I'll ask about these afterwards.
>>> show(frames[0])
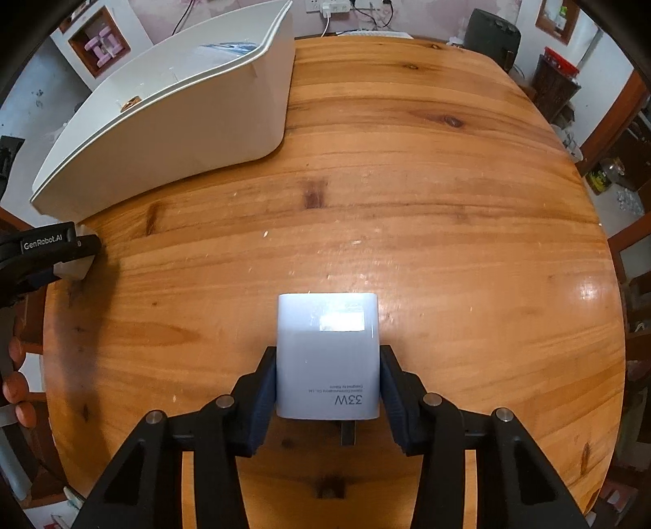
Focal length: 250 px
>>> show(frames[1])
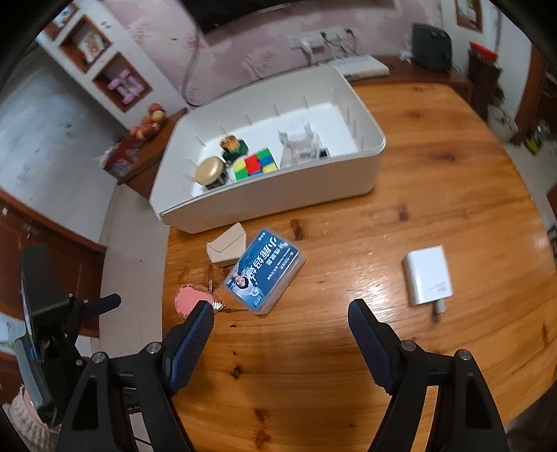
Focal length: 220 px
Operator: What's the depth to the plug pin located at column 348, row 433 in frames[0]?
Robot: 0.102 m
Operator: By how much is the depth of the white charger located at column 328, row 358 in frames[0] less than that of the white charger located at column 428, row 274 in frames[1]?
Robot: 0.079 m
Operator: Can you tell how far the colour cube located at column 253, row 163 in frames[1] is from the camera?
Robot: 0.253 m
